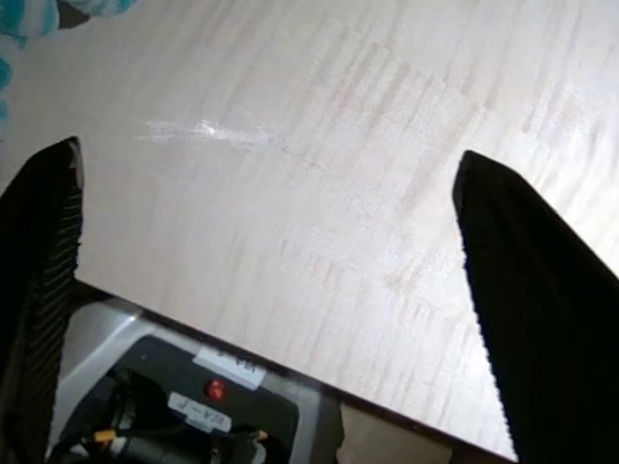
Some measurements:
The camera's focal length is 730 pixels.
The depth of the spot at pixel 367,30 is 44.1 cm.
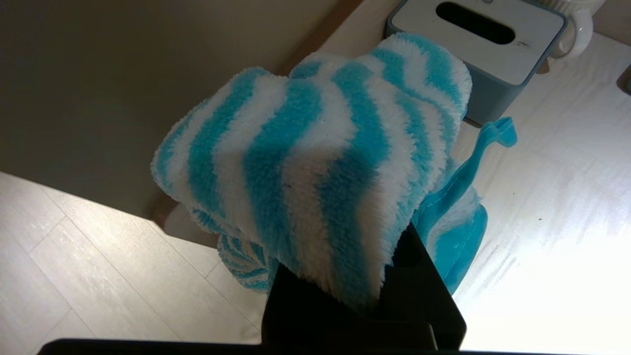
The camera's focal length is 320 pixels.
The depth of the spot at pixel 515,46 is 33.1 cm.
